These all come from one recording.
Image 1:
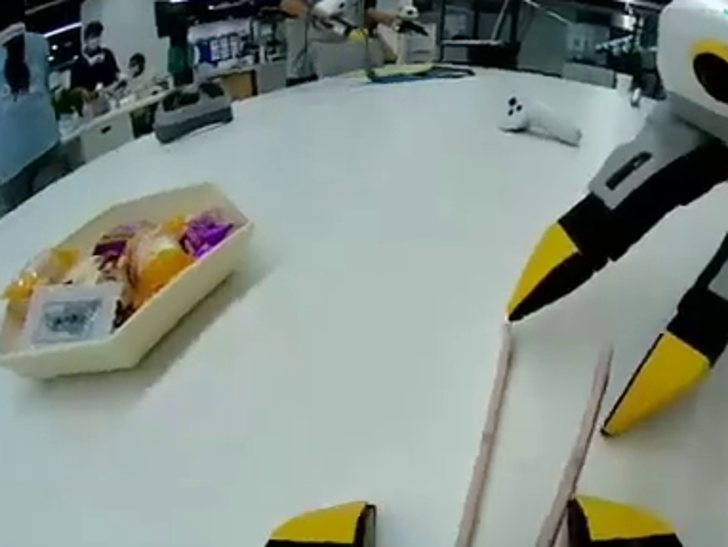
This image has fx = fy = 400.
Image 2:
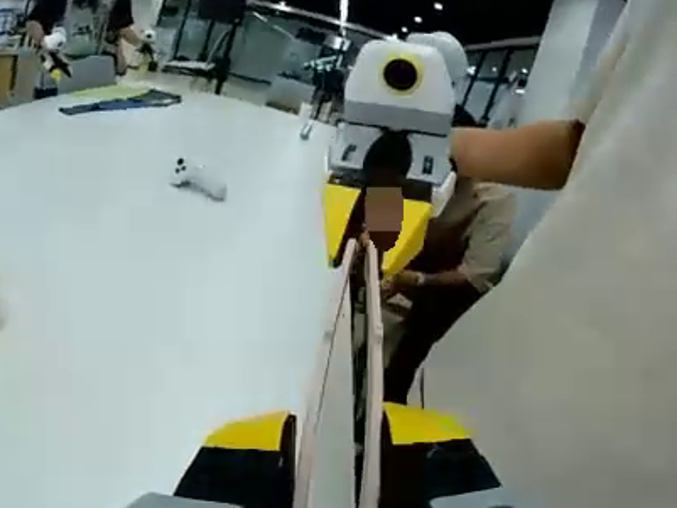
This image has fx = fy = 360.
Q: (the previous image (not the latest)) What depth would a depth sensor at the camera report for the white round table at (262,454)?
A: Its depth is about 143mm.
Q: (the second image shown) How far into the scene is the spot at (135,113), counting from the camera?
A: About 980mm from the camera.
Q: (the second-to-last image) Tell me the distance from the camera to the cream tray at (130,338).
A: Depth: 176mm.
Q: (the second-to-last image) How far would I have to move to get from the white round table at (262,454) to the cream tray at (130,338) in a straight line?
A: ~93mm
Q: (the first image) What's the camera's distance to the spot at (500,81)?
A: 1117mm or so.
